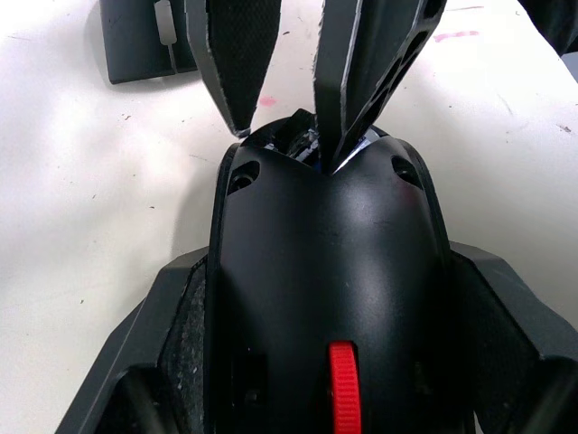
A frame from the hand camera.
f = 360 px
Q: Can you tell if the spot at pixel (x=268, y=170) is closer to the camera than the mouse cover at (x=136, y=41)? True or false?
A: true
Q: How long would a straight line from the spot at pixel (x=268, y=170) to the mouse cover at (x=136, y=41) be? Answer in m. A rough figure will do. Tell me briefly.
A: My estimate is 0.10 metres.
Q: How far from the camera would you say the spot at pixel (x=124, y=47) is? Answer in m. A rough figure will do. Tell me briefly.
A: Close to 0.14 metres.
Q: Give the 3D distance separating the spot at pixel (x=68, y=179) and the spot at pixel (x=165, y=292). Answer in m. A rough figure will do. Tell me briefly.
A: About 0.08 metres.
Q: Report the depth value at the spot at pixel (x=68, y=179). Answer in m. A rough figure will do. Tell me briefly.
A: Roughly 0.12 metres.
